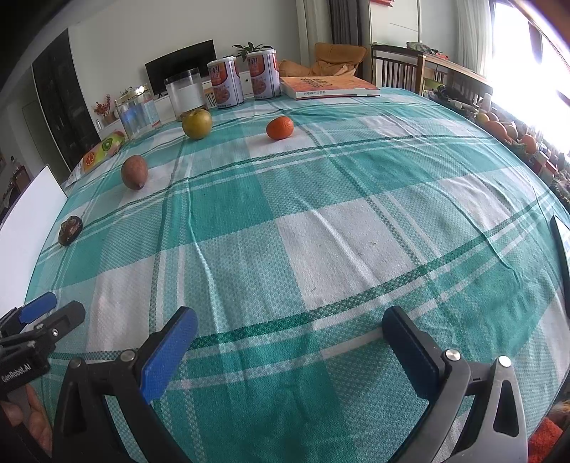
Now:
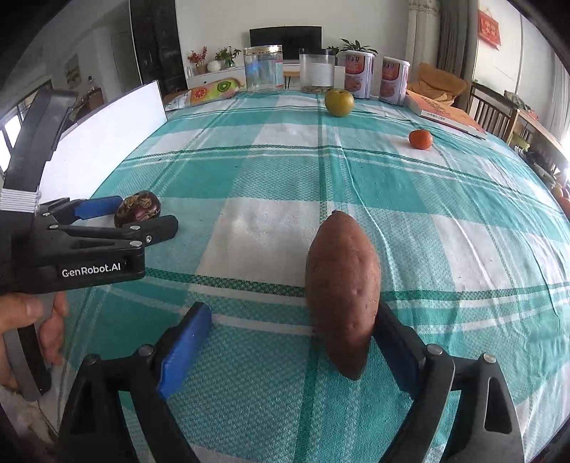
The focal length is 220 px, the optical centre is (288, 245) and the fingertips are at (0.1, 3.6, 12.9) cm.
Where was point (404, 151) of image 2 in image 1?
[258, 151]
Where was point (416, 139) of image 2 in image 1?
[273, 130]
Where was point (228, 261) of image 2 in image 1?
[98, 337]
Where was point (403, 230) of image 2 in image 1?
[234, 256]
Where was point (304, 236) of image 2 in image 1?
[142, 297]
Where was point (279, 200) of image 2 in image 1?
[128, 265]
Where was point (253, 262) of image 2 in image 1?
[111, 333]
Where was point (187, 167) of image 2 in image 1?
[76, 250]
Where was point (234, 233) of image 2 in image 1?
[100, 310]
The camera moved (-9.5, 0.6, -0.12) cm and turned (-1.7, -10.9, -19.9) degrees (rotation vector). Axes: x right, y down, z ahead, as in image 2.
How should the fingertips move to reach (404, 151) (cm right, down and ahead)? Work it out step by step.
Same point in image 1: (258, 151)
Lens distortion: too large to triangulate
Estimated depth ≈ 23.2 cm
Right of the camera ≈ 14.7 cm
Down from the camera ≈ -11.9 cm
From the fingertips = (right, down, depth) - fingertips = (14.7, -11.9, 23.2) - (0.1, 3.6, 12.9) = (14.6, -15.5, 10.3) cm
Between the fingers? no
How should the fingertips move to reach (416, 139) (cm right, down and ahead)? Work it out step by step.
Same point in image 1: (273, 130)
Lens distortion: too large to triangulate
Estimated depth ≈ 23.1 cm
Right of the camera ≈ 17.0 cm
Down from the camera ≈ -14.1 cm
From the fingertips = (right, down, depth) - fingertips = (17.0, -14.1, 23.1) - (0.1, 3.6, 12.9) = (16.9, -17.7, 10.2) cm
Between the fingers? no
